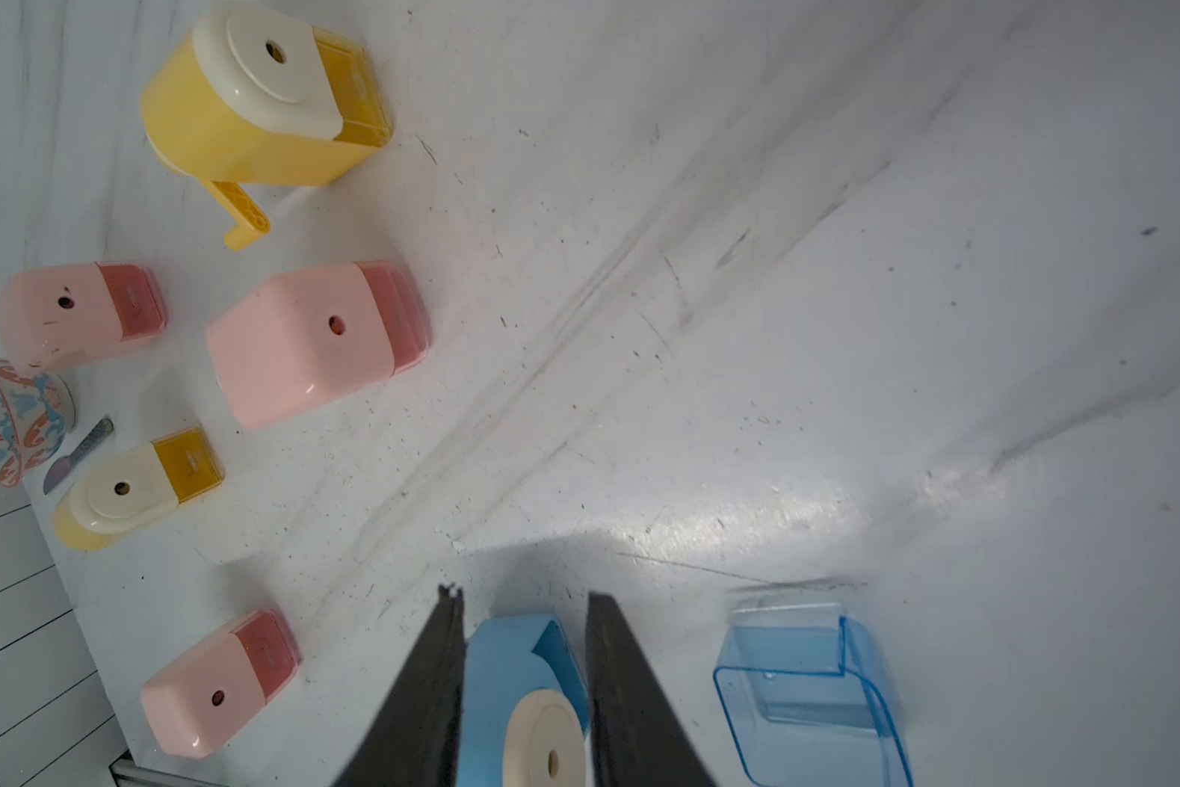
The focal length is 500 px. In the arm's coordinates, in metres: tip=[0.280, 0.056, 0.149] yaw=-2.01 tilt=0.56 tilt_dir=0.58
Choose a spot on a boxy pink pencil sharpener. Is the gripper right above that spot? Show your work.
Boxy pink pencil sharpener: pixel (74, 312)
Where the gripper would land: (680, 413)
Error right in the picture ≈ -0.386 m
Error up in the picture ≈ 0.020 m
Picture right, in the arm's axes = (cos(yaw), sin(yaw)) = (cos(-2.01), sin(-2.01)) = (-0.425, -0.905)
Picture up, in the arm's axes = (-sin(yaw), cos(yaw)) = (0.905, -0.425)
Move = error right × picture right + error up × picture up = -0.386 × (-0.425, -0.905) + 0.020 × (0.905, -0.425) = (0.182, 0.341) m
Goal = tip + move = (0.280, 0.056) + (0.182, 0.341) = (0.462, 0.397) m
Distance to move = √(0.182² + 0.341²) = 0.387 m
Lined up (within 0.02 m)? 0.387 ≥ 0.02, so no
